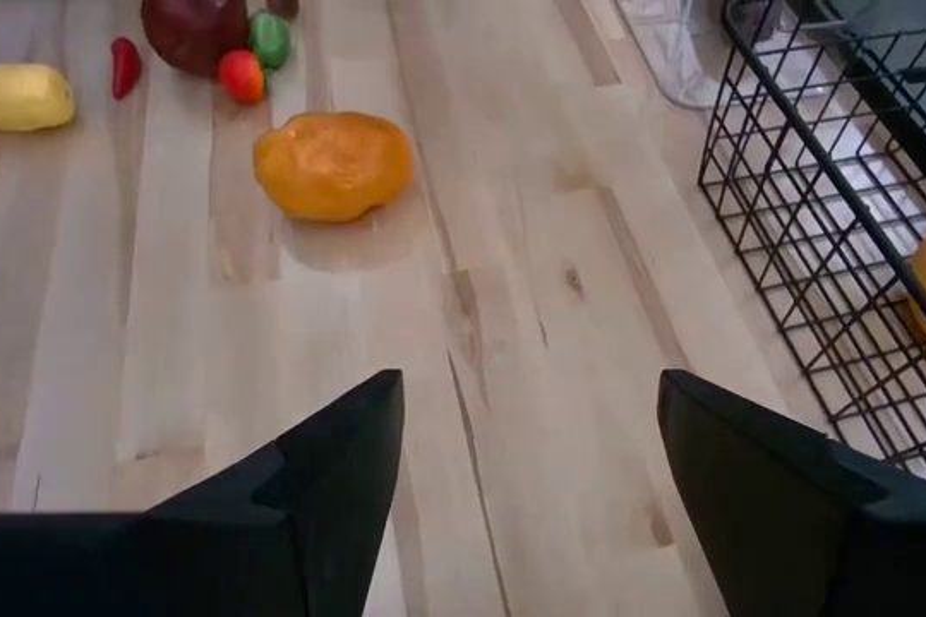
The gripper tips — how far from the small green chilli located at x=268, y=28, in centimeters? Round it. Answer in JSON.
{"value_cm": 41}
